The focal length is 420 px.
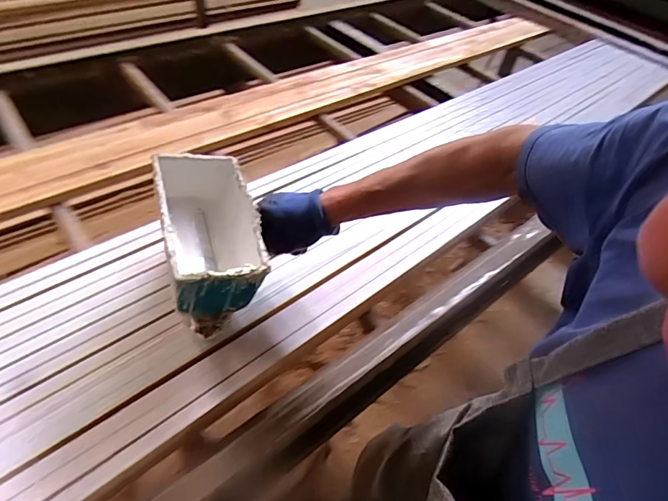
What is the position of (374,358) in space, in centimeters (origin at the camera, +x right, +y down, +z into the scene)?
(5.5, 14.6, 56.0)

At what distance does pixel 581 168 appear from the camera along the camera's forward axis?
0.336 metres

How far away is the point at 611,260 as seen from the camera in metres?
0.274

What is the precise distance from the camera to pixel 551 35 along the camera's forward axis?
5.514 ft

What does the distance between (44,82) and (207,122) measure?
1.638 ft

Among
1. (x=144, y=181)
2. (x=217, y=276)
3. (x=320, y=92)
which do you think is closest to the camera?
(x=217, y=276)

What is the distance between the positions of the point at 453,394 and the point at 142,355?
129.4cm

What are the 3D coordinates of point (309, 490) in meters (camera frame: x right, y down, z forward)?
(-0.070, 0.675, 1.169)

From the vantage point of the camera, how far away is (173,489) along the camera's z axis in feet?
1.421

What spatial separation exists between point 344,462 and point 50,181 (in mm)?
1055

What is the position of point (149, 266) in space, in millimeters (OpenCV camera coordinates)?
(-267, 23, 600)

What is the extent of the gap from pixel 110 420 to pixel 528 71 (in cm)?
138.0

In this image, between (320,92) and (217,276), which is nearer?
(217,276)

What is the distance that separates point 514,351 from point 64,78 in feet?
5.700

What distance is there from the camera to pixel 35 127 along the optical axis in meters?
1.098

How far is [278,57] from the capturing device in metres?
1.491

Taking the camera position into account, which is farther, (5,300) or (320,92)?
(320,92)

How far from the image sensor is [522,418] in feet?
0.982

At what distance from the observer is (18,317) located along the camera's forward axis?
1.757 feet

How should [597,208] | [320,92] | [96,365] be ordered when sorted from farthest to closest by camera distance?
[320,92]
[96,365]
[597,208]

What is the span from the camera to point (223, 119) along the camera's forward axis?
3.094 feet

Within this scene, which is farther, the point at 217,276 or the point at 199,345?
the point at 199,345

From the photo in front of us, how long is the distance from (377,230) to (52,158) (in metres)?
0.636
